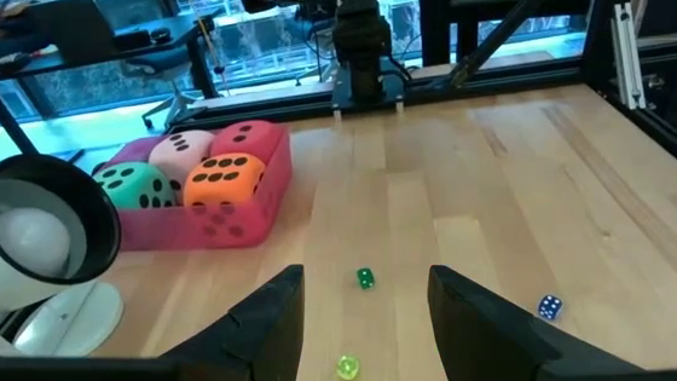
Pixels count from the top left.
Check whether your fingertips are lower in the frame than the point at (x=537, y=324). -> No.
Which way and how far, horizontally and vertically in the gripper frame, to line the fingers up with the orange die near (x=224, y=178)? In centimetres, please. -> To line the gripper up with the orange die near (x=224, y=178) in its own frame, it should move 12.5 centimetres to the left and 5.5 centimetres down.
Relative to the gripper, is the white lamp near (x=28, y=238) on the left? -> Yes.
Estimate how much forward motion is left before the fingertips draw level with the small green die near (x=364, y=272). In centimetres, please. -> About 24.2 centimetres, forward only.
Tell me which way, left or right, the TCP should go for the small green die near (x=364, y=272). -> My answer: right.
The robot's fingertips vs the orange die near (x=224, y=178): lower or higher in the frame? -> The robot's fingertips are lower in the frame.
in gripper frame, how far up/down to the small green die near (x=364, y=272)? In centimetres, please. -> Go 12.8 centimetres down.
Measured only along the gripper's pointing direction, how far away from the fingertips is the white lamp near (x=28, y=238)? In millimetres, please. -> About 179 millimetres, forward only.
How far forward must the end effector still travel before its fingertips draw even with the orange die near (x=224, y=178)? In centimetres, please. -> Close to 32.3 centimetres.
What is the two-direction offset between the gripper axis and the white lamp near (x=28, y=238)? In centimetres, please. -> Shift 24.3 centimetres to the left and 6.5 centimetres down.
